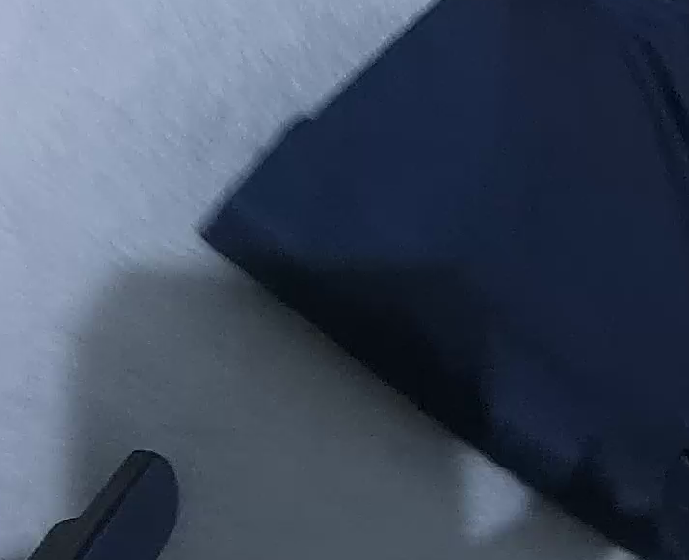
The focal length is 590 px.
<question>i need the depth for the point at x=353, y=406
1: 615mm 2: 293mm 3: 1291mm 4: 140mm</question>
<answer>4</answer>
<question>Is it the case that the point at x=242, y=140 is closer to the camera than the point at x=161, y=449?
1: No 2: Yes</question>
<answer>1</answer>
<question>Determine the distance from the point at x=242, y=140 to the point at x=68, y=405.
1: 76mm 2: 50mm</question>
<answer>1</answer>
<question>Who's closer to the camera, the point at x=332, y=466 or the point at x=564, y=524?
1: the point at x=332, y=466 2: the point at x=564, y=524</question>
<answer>1</answer>
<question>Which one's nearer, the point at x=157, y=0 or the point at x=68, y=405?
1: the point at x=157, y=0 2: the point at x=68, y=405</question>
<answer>2</answer>
